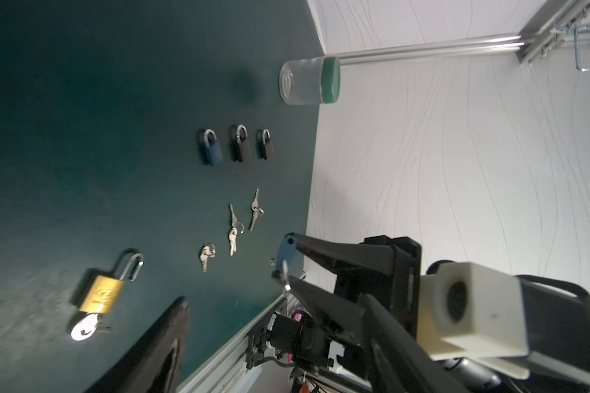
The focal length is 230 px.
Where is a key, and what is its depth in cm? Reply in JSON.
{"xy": [257, 212], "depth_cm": 43.1}
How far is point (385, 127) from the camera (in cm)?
77.3
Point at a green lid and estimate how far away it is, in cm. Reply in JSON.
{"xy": [330, 75], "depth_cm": 42.7}
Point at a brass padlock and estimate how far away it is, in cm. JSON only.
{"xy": [99, 299], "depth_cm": 18.1}
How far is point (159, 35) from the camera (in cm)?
22.0
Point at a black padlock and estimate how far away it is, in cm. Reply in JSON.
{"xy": [243, 150], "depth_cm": 35.5}
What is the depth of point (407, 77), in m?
0.764
